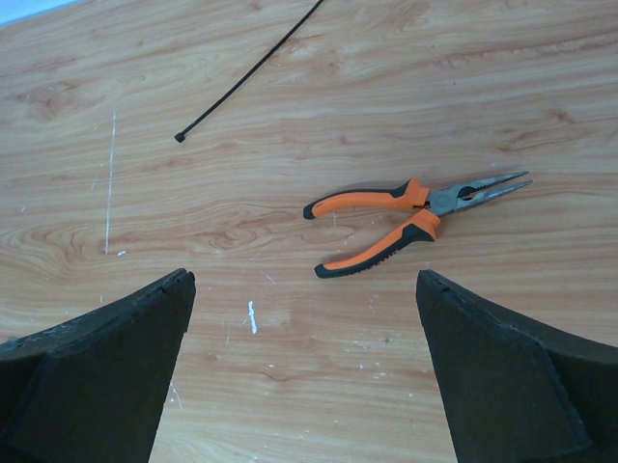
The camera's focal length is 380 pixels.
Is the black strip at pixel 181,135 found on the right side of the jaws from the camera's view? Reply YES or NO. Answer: NO
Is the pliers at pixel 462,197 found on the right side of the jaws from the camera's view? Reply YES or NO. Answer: YES
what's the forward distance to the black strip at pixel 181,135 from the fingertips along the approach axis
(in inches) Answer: 9.1 inches
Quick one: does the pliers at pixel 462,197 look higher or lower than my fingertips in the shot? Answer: higher
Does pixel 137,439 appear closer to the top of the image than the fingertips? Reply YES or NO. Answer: NO
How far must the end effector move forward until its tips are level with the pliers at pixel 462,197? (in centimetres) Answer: 10.8 centimetres
